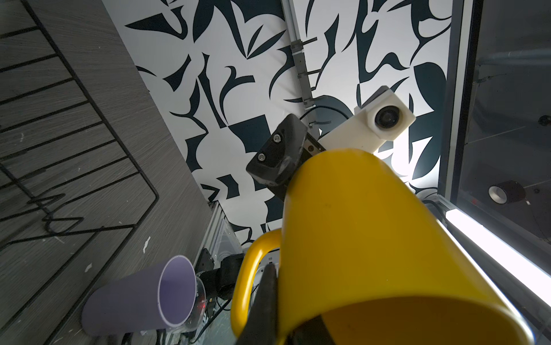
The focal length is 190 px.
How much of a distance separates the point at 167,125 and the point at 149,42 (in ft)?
0.741

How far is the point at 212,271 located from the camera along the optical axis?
0.508m

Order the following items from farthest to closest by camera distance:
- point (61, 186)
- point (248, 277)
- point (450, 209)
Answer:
point (450, 209), point (61, 186), point (248, 277)

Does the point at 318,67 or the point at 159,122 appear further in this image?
the point at 318,67

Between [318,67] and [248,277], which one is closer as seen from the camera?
[248,277]

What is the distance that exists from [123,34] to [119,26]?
16mm

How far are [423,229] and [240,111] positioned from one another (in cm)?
64.3

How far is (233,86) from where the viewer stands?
0.619 metres

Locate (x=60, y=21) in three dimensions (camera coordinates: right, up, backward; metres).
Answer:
(-0.407, 0.245, -0.350)

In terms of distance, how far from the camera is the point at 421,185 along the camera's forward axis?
0.824 m

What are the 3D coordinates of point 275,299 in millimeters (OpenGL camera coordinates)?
(-3, -46, -71)

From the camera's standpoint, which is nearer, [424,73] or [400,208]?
[400,208]

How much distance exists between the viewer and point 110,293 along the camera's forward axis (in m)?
0.273

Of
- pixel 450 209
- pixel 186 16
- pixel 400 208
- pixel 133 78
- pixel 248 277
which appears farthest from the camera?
pixel 450 209

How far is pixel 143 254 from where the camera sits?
0.388 metres

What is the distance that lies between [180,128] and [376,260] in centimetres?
72.3

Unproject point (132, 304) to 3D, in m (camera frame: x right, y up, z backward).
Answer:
(-0.200, -0.173, -0.254)

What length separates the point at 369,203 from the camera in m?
0.080

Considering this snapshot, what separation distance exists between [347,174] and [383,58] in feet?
2.228

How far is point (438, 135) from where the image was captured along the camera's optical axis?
29.07 inches

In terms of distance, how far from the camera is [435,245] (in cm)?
6.5

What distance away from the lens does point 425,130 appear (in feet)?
2.386

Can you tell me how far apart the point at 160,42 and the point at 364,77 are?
24.88 inches
